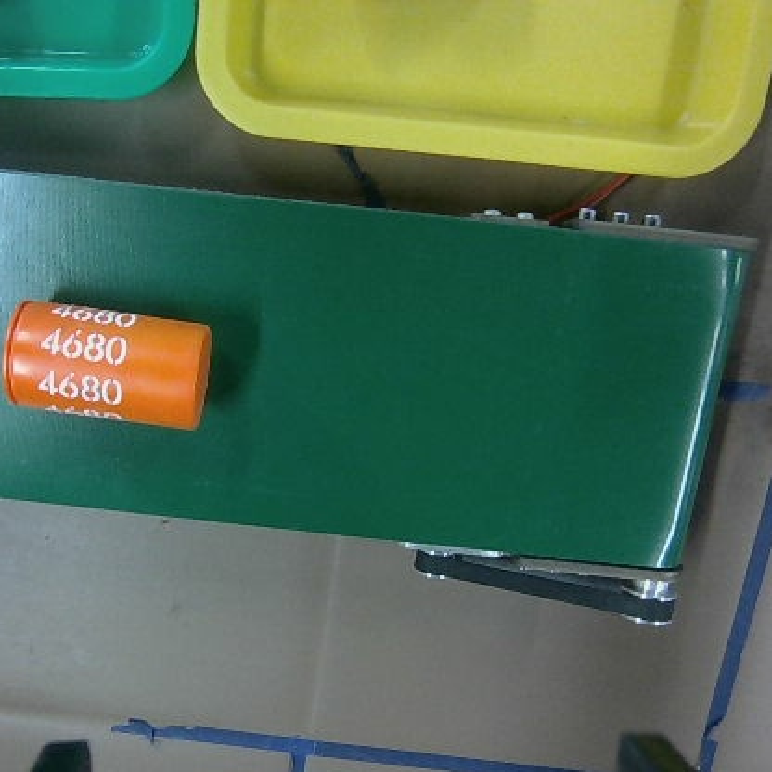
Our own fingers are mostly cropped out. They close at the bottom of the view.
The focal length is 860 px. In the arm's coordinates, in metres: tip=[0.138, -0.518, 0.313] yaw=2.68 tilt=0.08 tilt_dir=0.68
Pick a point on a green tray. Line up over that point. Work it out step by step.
Green tray: at (4, 47)
Spot straight below the gripper: (331, 482)
Gap right in the picture ≈ -0.157 m
Gap up in the picture ≈ 0.210 m
Picture right, in the arm's axes = (cos(yaw), sin(yaw)) = (cos(2.68), sin(2.68)) = (-0.895, 0.445)
Picture up, in the arm's axes = (-sin(yaw), cos(yaw)) = (-0.445, -0.895)
Move = gap right × picture right + gap up × picture up = -0.157 × (-0.895, 0.445) + 0.210 × (-0.445, -0.895) = (0.047, -0.258) m
New position = tip + move = (0.138, -0.518) + (0.047, -0.258) = (0.185, -0.776) m
Distance to move = √(0.047² + (-0.258)²) = 0.262 m
Lined up already (within 0.02 m)? 0.262 ≥ 0.02, so no
